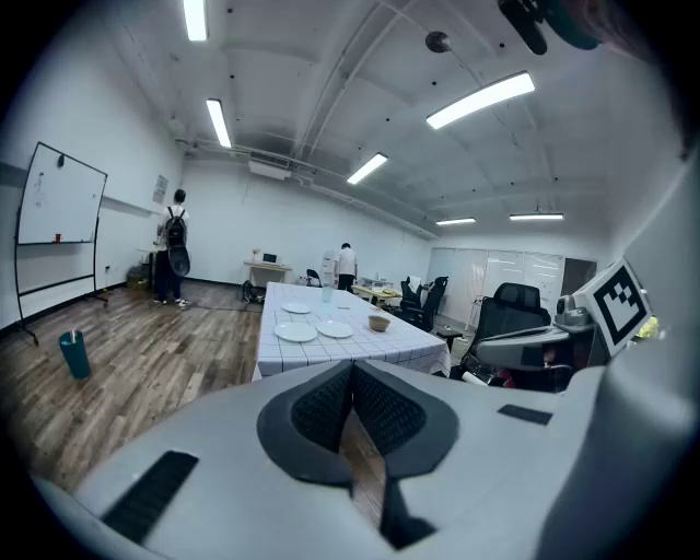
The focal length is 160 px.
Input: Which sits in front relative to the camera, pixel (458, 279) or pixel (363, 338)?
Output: pixel (363, 338)
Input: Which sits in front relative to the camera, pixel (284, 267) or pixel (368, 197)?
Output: pixel (284, 267)
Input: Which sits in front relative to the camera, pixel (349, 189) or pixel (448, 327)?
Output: pixel (448, 327)
